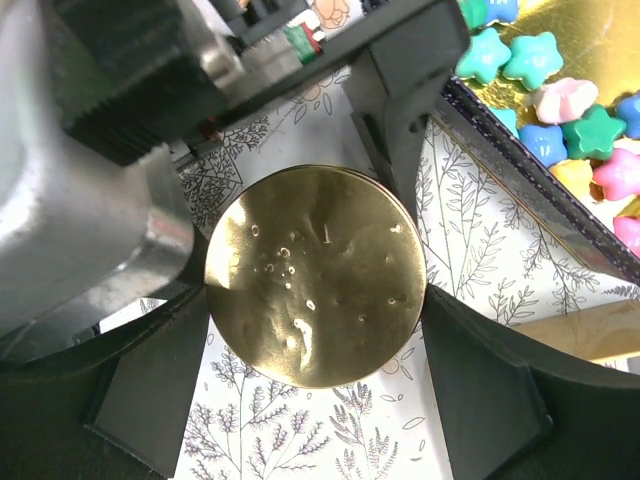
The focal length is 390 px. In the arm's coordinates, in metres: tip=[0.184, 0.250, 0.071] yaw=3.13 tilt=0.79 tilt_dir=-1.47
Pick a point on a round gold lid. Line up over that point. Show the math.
Round gold lid: at (316, 272)
Going straight down, the gripper lands at: (316, 294)
Offset right in the image ≈ 0.001 m
Offset up in the image ≈ 0.010 m
Image right, in the arm's axes = (cos(yaw), sin(yaw)) = (cos(3.13), sin(3.13)) = (-1.000, 0.012)
Image up, in the arm's axes = (-sin(yaw), cos(yaw)) = (-0.012, -1.000)
Move = offset right × image right + offset up × image up = 0.001 × (-1.000, 0.012) + 0.010 × (-0.012, -1.000) = (-0.001, -0.010) m
Target = tip + move = (0.184, 0.250) + (-0.001, -0.010) = (0.183, 0.240) m
Distance to move = √((-0.001)² + (-0.010)²) = 0.010 m
Lined up already (within 0.02 m)? 0.010 < 0.02, so yes
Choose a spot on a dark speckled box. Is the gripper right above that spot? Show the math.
Dark speckled box: at (463, 115)
Going straight down, the gripper lands at: (316, 294)
Offset right in the image ≈ 0.054 m
Offset up in the image ≈ 0.068 m
Image right, in the arm's axes = (cos(yaw), sin(yaw)) = (cos(3.13), sin(3.13)) = (-1.000, 0.012)
Image up, in the arm's axes = (-sin(yaw), cos(yaw)) = (-0.012, -1.000)
Move = offset right × image right + offset up × image up = 0.054 × (-1.000, 0.012) + 0.068 × (-0.012, -1.000) = (-0.055, -0.067) m
Target = tip + move = (0.184, 0.250) + (-0.055, -0.067) = (0.129, 0.183) m
Distance to move = √((-0.055)² + (-0.067)²) = 0.087 m
Lined up (within 0.02 m)? 0.087 ≥ 0.02, so no
